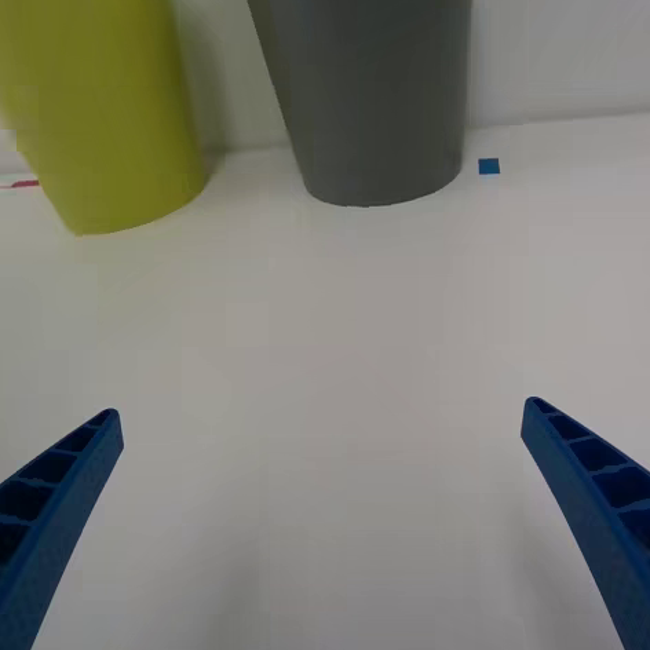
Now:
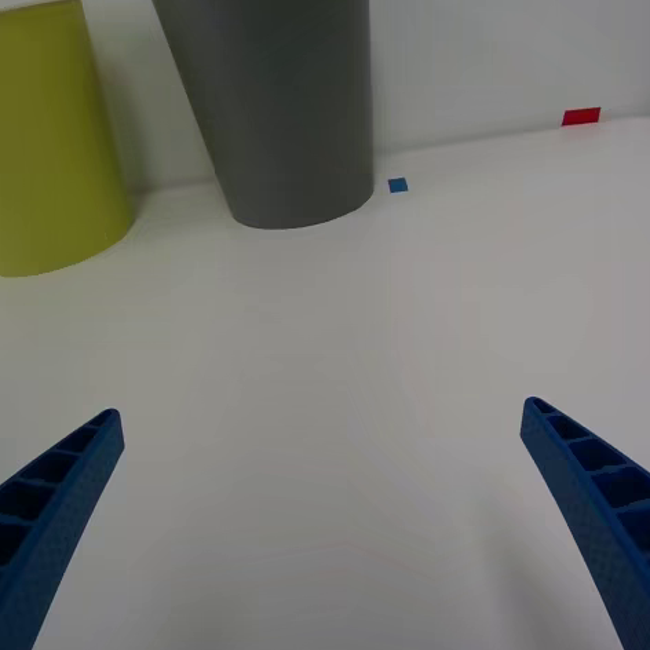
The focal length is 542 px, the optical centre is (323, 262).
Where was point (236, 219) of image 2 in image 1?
[308, 191]
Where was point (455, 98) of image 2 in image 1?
[567, 68]
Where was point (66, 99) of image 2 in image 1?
[141, 54]
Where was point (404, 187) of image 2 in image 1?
[495, 169]
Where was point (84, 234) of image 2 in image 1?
[153, 195]
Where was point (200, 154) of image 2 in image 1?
[279, 117]
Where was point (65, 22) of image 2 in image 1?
out of view
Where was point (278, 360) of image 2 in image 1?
[329, 357]
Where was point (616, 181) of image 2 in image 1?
out of view
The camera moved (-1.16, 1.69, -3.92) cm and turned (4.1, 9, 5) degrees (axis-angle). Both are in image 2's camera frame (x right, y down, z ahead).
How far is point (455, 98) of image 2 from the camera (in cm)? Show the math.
Same point in image 1: (567, 68)
Lens distortion: small
Corrected for the turn = (567, 68) rotated by (-4.1, -9, -5) degrees = (452, 104)
Disparity in y = 104 − 98 = 6 px, too small to triangulate
Estimated depth ≈ 64.2 cm
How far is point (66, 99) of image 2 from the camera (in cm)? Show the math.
Same point in image 1: (141, 54)
Lens distortion: small
Corrected for the turn = (141, 54) rotated by (-4.1, -9, -5) degrees = (29, 106)
Disparity in x = 29 − 66 = -37 px
Pixels from centre = 29 − 323 = -294 px
Depth = (focal length × move right − pixels from centre × move ahead) ÷ disparity = (542 × (-1.16) − (-294) × (-3.92)) ÷ (-37) = (-628.72 − 1152.48) ÷ (-37) = -1781.2 ÷ (-37) = 48.1 cm
